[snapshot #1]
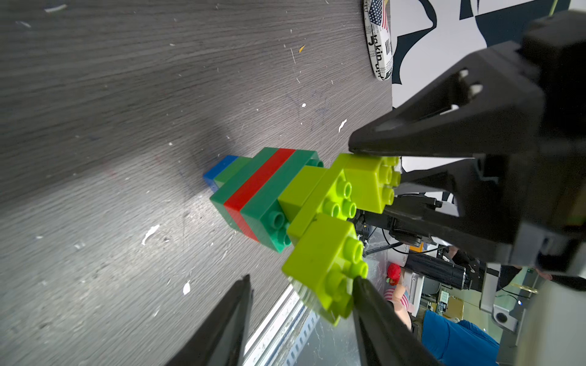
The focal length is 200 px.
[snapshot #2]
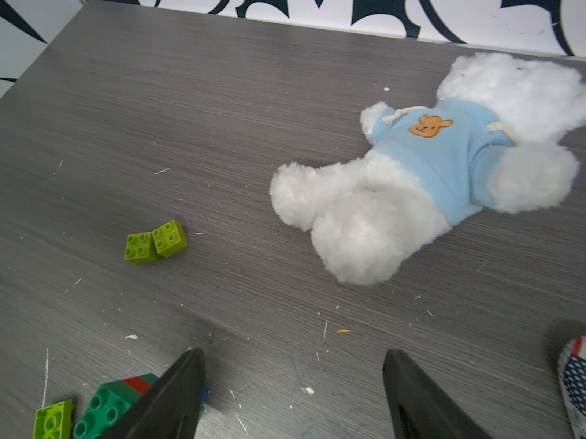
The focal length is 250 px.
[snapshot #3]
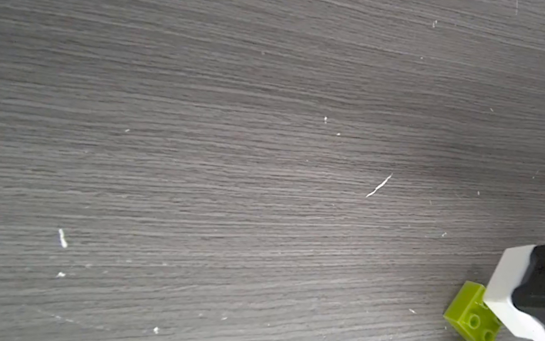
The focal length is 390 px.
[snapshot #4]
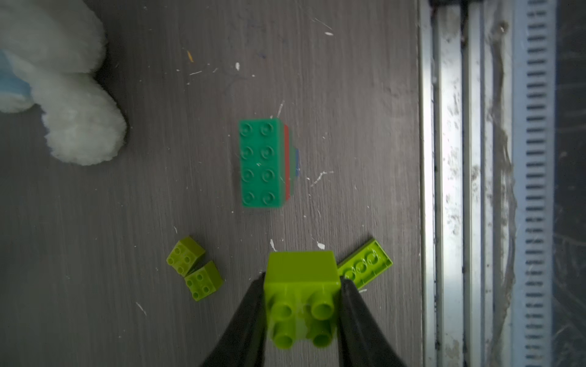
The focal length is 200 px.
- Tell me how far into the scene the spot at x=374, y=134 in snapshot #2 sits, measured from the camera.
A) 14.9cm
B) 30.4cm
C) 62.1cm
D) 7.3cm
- B
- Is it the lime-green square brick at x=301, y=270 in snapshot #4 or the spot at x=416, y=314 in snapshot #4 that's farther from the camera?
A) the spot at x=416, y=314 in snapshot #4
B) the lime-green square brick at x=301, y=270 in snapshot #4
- A
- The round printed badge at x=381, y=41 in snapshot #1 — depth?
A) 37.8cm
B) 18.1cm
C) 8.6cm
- A
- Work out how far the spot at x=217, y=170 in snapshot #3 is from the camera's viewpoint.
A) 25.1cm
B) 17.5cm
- A
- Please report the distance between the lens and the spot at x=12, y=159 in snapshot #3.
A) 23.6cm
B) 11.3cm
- A
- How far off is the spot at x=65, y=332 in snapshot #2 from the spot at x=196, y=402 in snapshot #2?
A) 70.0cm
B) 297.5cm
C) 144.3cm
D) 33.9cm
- D
